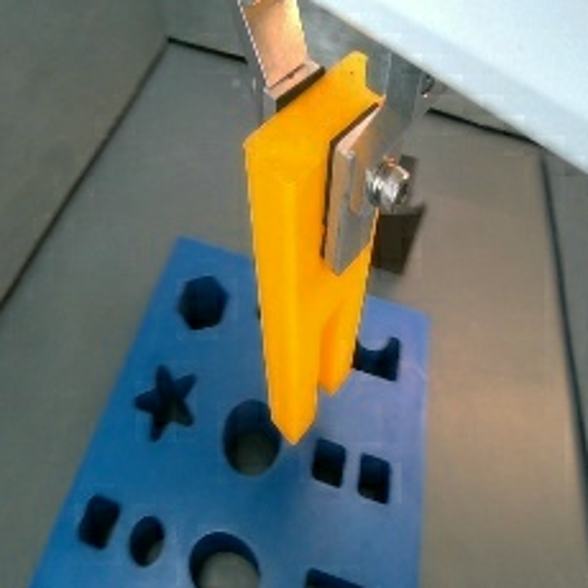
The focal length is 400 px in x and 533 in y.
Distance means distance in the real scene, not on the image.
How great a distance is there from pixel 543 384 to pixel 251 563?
0.954ft

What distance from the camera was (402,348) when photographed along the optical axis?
323 millimetres

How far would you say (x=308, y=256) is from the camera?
13.7cm

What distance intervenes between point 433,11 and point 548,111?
24mm

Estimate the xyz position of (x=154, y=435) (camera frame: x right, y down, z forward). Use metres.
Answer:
(-0.100, 0.077, 0.285)

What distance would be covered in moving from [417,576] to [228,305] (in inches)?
7.86

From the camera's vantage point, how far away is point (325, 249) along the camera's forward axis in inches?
5.28

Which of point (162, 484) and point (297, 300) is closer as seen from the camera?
point (297, 300)

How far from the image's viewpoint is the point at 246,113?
52.4cm

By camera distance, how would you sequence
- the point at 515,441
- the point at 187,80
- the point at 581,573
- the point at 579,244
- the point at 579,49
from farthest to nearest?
the point at 187,80
the point at 579,244
the point at 515,441
the point at 581,573
the point at 579,49

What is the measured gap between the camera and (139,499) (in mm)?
257

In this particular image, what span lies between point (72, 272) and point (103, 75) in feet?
0.665

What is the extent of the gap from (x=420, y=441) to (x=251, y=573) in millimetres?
141

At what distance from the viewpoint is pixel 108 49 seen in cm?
48.8

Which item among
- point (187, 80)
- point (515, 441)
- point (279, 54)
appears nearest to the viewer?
point (279, 54)

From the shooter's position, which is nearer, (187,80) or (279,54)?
(279,54)

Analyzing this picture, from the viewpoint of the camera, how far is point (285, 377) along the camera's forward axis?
18.4cm

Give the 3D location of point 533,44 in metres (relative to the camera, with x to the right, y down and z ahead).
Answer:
(0.040, -0.031, 0.067)

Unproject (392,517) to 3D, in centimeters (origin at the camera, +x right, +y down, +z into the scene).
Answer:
(6.6, 11.2, 26.4)

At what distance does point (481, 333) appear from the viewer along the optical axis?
0.395 metres

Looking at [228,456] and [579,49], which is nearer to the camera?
[579,49]

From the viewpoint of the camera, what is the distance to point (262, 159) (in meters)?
0.118

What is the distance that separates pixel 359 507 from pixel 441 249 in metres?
0.256
